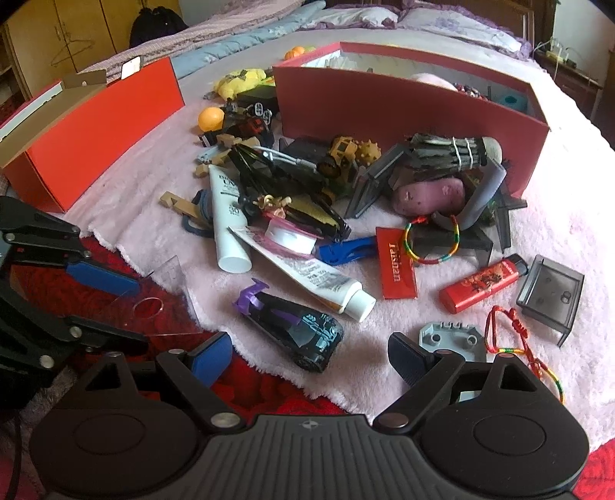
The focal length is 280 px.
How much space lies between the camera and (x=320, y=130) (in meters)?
0.29

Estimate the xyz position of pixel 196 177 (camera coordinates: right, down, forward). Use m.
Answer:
(-0.125, -0.101, 0.288)

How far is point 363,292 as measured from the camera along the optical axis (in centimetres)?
17.3

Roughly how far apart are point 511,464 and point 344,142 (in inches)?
8.51

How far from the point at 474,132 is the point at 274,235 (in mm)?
187

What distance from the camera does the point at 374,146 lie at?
0.592 ft

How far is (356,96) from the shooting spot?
231mm

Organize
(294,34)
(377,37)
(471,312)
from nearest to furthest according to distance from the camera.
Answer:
(471,312)
(377,37)
(294,34)

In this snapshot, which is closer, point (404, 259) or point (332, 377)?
point (332, 377)

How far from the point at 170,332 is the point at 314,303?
10.3cm

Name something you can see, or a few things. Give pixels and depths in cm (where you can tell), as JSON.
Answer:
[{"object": "black toy car", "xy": [296, 330], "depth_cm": 15.9}, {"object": "red box", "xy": [403, 111], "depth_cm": 21.7}, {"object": "set square", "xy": [161, 304], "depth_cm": 19.5}, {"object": "striped bracelet", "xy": [432, 242]}, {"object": "red lighter", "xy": [484, 285], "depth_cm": 17.0}, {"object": "white tube", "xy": [226, 219], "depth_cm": 21.4}]

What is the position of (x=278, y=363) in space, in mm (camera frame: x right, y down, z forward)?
(-18, 56, 163)

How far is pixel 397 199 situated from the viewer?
0.22 metres

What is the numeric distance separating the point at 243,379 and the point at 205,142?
302mm

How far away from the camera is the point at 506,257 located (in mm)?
185

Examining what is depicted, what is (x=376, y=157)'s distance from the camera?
0.596 ft

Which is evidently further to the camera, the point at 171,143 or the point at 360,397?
the point at 171,143

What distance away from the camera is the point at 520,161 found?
7.27 inches
